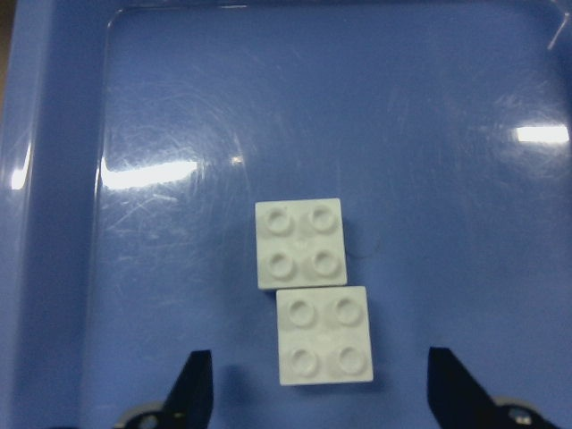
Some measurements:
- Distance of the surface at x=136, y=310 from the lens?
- Approximately 16.2 cm.
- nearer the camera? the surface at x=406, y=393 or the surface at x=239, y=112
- The surface at x=406, y=393, by the look of it.
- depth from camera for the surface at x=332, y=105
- That's 18.3 cm.
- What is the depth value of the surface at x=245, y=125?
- Around 18.1 cm.
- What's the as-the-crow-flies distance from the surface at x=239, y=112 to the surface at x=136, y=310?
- Approximately 9.3 cm.
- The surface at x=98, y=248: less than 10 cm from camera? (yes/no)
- no
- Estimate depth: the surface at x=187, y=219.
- Looks like 17.1 cm.
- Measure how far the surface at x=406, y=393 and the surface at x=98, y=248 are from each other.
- They're about 13.4 cm apart.
